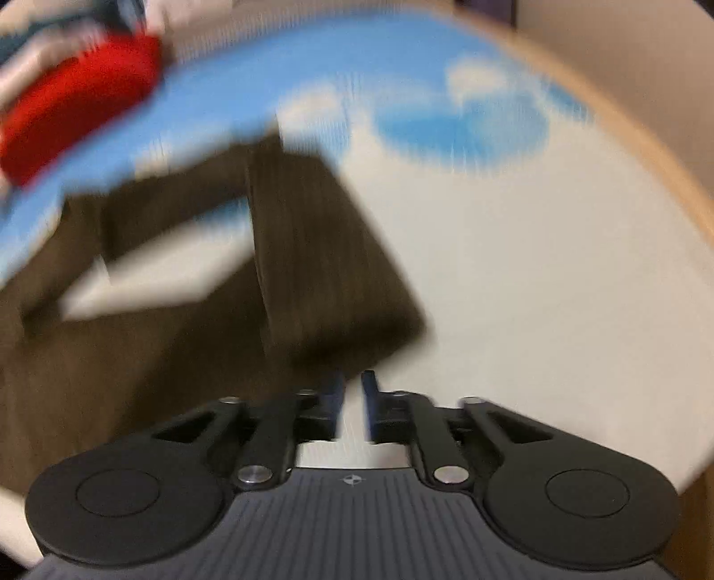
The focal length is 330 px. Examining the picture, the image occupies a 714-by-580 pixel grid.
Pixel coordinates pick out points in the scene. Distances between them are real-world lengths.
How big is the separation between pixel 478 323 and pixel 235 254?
25.2cm

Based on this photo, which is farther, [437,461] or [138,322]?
[138,322]

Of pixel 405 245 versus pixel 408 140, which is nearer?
pixel 405 245

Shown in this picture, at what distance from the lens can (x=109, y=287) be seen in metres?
0.352

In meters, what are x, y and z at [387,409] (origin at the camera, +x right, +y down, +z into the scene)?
(0.010, 0.032, 0.095)

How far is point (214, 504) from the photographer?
4.7 cm

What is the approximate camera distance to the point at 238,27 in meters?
0.885

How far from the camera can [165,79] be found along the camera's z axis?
817 millimetres

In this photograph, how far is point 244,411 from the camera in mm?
85

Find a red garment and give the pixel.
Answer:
(76,112)

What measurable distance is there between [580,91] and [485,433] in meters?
0.655

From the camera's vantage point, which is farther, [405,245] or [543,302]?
[405,245]

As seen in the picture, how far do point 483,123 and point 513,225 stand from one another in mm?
208

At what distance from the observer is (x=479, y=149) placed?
0.381m

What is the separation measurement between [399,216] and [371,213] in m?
0.030

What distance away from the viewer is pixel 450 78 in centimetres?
49.8

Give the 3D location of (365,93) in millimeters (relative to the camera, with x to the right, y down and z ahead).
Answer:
(19, -358, 500)

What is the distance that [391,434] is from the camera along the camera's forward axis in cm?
8.9
